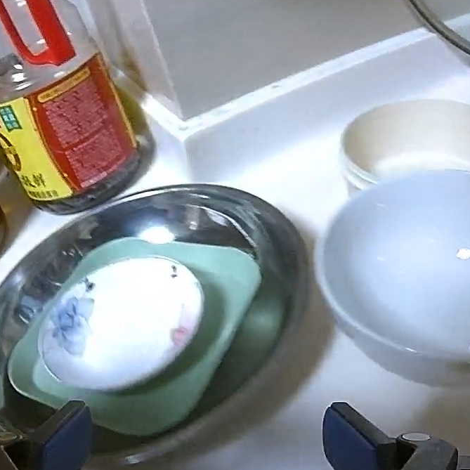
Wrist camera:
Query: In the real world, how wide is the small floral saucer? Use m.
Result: ~0.104 meters
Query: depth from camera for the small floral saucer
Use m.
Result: ~0.327 meters
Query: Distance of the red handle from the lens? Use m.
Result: ~0.366 meters
